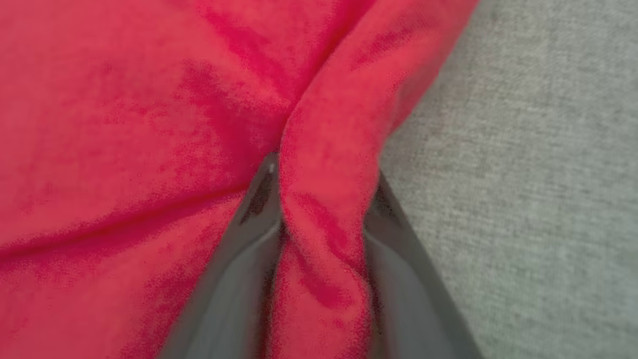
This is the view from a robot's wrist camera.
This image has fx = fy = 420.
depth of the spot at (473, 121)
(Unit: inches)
Approx. 3.8 inches

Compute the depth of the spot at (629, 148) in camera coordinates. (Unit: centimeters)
Approx. 8.7 centimeters

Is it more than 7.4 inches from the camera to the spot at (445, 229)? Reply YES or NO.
NO

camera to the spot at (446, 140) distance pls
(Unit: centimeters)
Approx. 9.6 centimeters

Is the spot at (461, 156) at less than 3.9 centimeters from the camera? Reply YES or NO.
NO

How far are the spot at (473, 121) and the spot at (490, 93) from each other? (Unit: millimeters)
Approx. 9 millimeters

